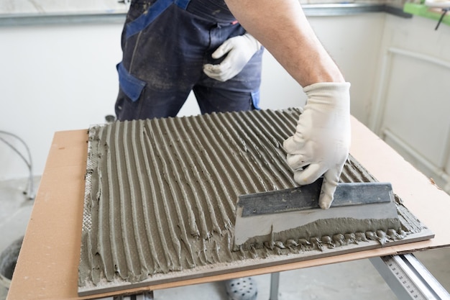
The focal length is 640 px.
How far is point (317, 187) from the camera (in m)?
1.063
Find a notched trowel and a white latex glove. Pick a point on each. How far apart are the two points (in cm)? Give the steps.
Notched trowel: pixel (310, 216), depth ~ 105.5 cm
White latex glove: pixel (322, 137), depth ~ 102.2 cm
Gap in the image plane ~ 12.9 cm
Depth gap = 105.5 - 102.2 = 3.3 cm
Total distance = sqrt(gap in the image plane**2 + depth gap**2) = sqrt(12.9**2 + 3.3**2) = 13.3 cm
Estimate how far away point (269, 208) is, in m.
1.037
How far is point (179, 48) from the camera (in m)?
1.455
